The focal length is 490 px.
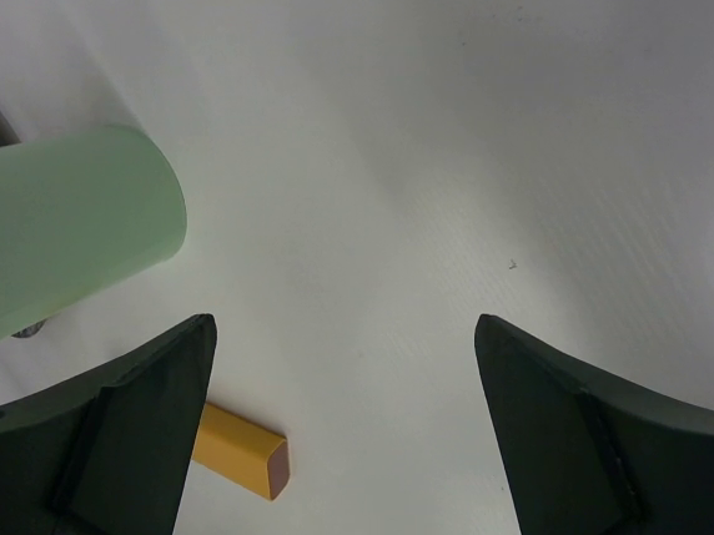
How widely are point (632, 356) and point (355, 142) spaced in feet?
0.563

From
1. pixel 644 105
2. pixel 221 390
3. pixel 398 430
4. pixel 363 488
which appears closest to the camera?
pixel 644 105

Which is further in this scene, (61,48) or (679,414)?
(61,48)

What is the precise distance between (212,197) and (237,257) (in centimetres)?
4.3

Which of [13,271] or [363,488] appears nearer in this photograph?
[13,271]

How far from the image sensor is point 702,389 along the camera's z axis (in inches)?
8.81

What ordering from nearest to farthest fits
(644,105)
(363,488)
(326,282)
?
(644,105)
(326,282)
(363,488)

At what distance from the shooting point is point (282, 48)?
0.833ft

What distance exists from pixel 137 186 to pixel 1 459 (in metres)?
0.278

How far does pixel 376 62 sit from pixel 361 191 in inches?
2.60

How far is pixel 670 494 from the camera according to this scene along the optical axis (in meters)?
0.061

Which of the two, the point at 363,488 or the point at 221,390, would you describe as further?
the point at 221,390

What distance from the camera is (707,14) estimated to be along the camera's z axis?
0.171m

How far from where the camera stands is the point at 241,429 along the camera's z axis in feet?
1.292

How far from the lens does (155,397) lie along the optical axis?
0.341ft

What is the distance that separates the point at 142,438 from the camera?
97 mm

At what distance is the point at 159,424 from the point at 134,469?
13 millimetres

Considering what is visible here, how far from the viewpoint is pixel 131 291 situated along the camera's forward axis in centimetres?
41.2

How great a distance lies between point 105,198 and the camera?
11.36 inches

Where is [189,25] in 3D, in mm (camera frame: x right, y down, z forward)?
(-97, -139, 276)

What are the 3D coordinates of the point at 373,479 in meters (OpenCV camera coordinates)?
(0.012, 0.155, 0.358)

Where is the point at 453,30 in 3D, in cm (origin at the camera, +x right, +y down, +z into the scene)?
(4.2, -10.4, 21.1)

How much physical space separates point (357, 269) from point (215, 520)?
1.216ft
